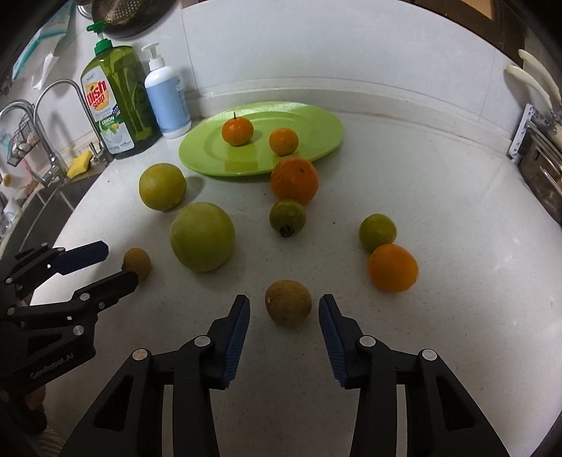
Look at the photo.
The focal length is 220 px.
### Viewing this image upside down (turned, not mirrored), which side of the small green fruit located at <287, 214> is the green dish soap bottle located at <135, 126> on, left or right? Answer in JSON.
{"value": "right"}

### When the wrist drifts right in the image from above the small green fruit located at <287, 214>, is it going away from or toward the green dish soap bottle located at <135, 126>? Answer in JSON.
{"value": "away from"}

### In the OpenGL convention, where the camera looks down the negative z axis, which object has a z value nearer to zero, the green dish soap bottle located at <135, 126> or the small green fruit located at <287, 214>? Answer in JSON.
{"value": "the small green fruit"}

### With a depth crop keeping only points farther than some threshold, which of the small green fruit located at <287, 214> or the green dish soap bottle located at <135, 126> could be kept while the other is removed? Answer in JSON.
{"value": "the green dish soap bottle"}

